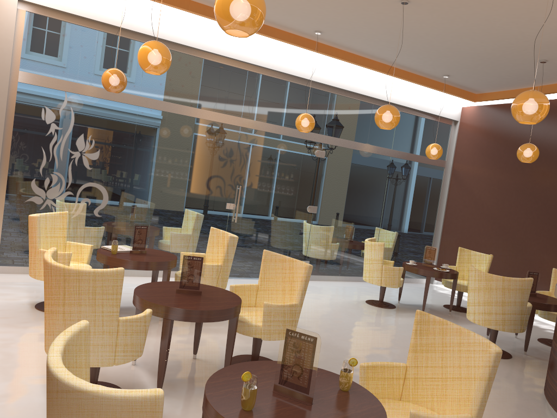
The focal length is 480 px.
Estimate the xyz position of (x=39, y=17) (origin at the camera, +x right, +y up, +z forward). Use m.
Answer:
(-3.08, 2.47, 6.22)

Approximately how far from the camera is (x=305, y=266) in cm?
420

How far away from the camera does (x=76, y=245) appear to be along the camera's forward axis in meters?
5.58

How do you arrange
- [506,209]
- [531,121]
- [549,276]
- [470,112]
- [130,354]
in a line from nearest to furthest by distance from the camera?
1. [130,354]
2. [531,121]
3. [549,276]
4. [506,209]
5. [470,112]

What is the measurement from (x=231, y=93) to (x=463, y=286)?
4873 millimetres

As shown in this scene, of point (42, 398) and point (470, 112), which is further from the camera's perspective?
point (470, 112)

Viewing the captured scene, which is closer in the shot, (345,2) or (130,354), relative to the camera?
(130,354)

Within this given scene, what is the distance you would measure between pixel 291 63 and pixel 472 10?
313cm

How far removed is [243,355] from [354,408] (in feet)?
8.08

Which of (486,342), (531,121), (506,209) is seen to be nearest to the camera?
(486,342)

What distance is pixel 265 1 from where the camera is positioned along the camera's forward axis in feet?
20.6

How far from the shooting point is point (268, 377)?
2.51 metres

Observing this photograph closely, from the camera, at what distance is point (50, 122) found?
642 centimetres

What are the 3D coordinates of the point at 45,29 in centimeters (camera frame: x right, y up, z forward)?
(-302, 234, 627)

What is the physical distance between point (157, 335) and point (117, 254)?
99 centimetres

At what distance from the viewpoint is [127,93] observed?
6855 mm

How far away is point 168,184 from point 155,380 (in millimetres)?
3958

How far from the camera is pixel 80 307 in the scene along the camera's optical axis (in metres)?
3.02

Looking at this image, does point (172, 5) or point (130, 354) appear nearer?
point (130, 354)

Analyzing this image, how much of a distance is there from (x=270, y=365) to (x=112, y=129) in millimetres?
5146

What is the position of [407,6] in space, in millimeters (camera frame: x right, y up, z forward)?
(1546, 2436, 5799)

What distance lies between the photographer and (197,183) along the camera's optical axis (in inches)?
297

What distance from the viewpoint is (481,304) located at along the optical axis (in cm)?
570
